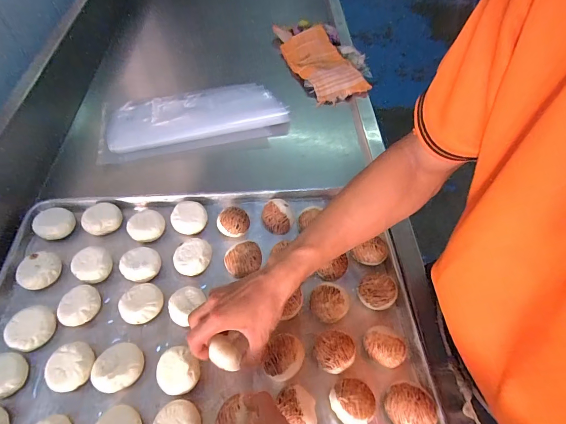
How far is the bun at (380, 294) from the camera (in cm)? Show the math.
Edge pixels: (357, 291), (398, 291)
Physical size ≈ 6.2 cm
Size in pixels = 398 - 357 = 41 px
Focal length ≈ 320 px
Depth = focal length · physical size / size in pixels = 320 · 6.2 / 41 = 48.4 cm
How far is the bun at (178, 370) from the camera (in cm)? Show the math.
Edge pixels: (178, 345), (178, 395)
Physical size ≈ 6.5 cm
Size in pixels = 395 - 345 = 50 px
Depth = focal length · physical size / size in pixels = 320 · 6.5 / 50 = 41.6 cm
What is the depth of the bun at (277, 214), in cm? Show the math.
Edge pixels: (277, 198), (277, 235)
Physical size ≈ 6.3 cm
Size in pixels = 235 - 198 = 37 px
Depth = focal length · physical size / size in pixels = 320 · 6.3 / 37 = 54.5 cm
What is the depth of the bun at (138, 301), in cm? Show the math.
Edge pixels: (118, 304), (163, 304)
Physical size ≈ 6.6 cm
Size in pixels = 163 - 118 = 45 px
Depth = focal length · physical size / size in pixels = 320 · 6.6 / 45 = 46.9 cm
